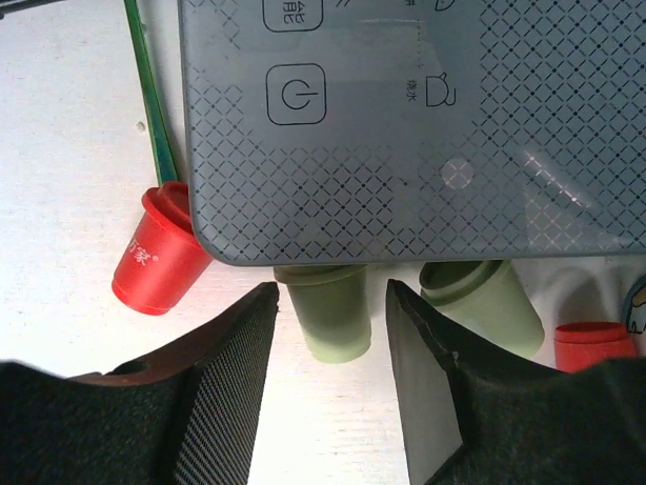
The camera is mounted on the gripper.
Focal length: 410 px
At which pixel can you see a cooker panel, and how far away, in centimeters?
(433, 124), 12 centimeters
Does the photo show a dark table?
No.
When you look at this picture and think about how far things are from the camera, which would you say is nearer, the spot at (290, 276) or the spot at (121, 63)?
spot at (290, 276)
